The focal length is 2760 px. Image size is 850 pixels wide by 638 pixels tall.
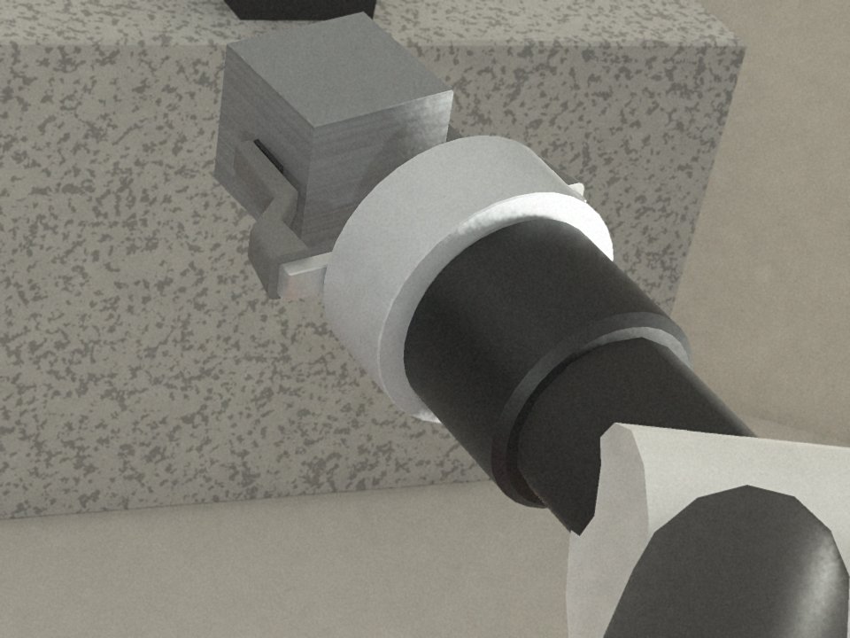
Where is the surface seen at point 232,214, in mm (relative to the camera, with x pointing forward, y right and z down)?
(2806, -196, -106)

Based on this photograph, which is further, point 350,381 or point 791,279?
point 791,279

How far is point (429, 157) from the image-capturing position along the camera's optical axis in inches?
31.54

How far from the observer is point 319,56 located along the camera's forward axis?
864 millimetres

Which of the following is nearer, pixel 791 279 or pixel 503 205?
pixel 503 205

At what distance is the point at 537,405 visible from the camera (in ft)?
2.483

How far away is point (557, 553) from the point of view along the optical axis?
3054mm

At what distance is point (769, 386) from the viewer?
133.62 inches

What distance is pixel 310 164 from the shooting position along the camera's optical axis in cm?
84.0

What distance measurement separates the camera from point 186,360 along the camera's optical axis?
9.443 feet

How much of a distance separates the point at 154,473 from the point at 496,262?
2.192 meters

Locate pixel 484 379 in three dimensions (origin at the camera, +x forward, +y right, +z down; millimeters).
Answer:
(763, 17, 17)

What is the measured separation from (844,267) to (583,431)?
2603 millimetres

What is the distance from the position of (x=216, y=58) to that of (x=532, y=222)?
1.938m

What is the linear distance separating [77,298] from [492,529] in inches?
22.64

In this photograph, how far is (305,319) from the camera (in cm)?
291.7
